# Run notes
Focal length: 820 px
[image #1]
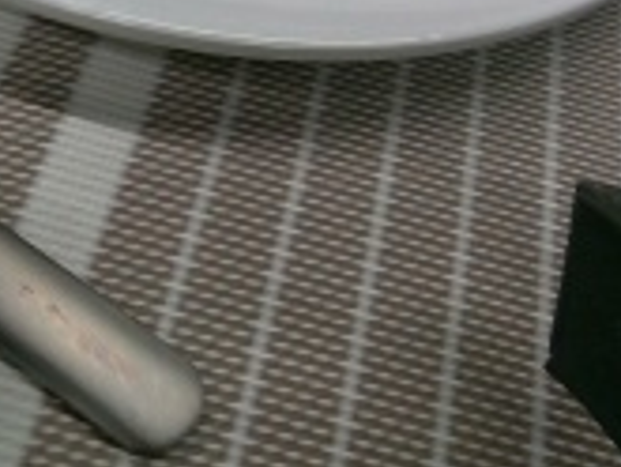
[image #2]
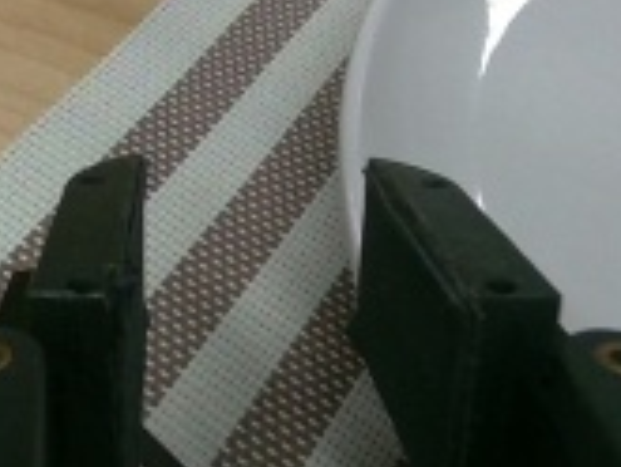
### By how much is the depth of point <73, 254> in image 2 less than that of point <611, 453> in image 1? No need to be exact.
40 millimetres

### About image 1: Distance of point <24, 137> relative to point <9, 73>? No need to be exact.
12 millimetres

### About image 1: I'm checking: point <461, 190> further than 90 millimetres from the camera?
Yep

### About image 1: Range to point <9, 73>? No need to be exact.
118 millimetres

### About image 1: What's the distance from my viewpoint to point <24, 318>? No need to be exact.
99 millimetres

